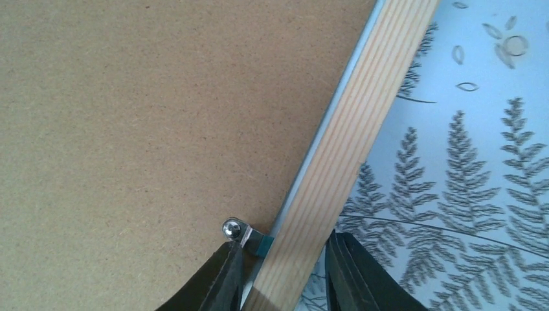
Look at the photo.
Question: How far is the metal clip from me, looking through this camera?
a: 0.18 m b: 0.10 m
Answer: b

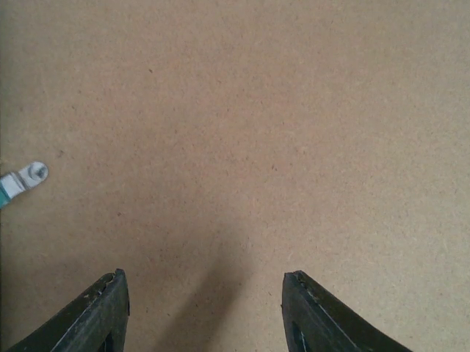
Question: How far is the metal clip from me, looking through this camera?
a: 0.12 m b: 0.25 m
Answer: a

